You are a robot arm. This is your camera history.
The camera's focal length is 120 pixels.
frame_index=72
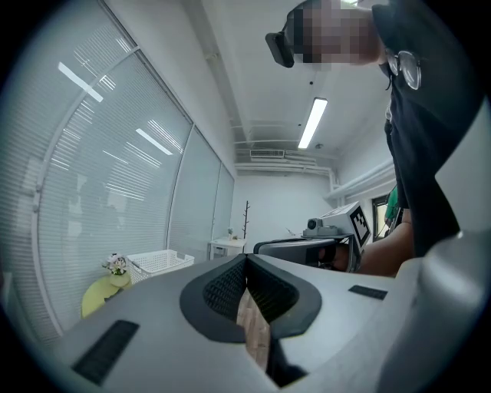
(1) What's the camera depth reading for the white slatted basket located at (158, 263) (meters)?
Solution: Approximately 0.63m
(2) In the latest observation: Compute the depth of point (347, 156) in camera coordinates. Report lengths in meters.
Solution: Approximately 2.44m
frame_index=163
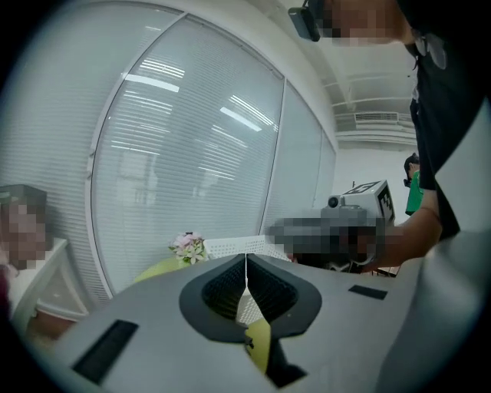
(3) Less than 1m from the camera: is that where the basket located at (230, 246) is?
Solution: Yes
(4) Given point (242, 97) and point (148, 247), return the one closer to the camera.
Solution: Point (148, 247)
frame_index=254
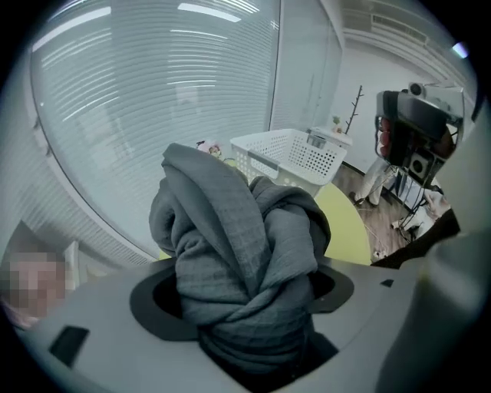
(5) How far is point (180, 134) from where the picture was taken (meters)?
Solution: Approximately 0.42m
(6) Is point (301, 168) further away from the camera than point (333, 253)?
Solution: Yes
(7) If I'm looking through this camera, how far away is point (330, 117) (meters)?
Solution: Approximately 1.83m
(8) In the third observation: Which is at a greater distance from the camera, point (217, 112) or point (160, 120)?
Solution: Point (217, 112)
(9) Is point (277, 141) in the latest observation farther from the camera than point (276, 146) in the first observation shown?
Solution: No
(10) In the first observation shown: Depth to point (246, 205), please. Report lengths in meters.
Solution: Approximately 3.08m
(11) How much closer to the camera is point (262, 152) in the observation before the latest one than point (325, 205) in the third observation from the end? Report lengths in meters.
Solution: 2.23m
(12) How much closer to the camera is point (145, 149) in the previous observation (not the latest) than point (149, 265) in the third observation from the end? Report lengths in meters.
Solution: 0.14m
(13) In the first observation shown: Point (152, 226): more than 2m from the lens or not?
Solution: No
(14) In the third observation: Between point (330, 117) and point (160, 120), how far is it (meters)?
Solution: Approximately 2.95m
